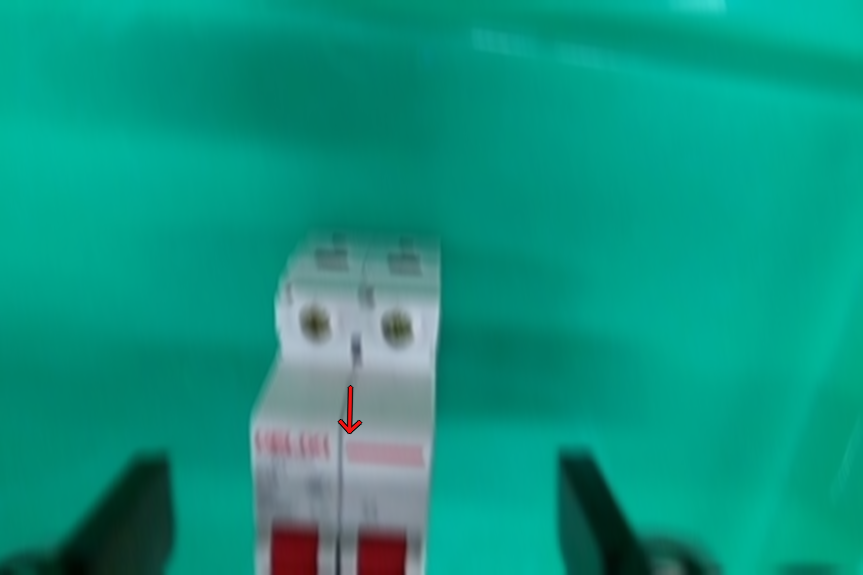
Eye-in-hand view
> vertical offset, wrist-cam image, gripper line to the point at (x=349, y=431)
up 2.0 cm
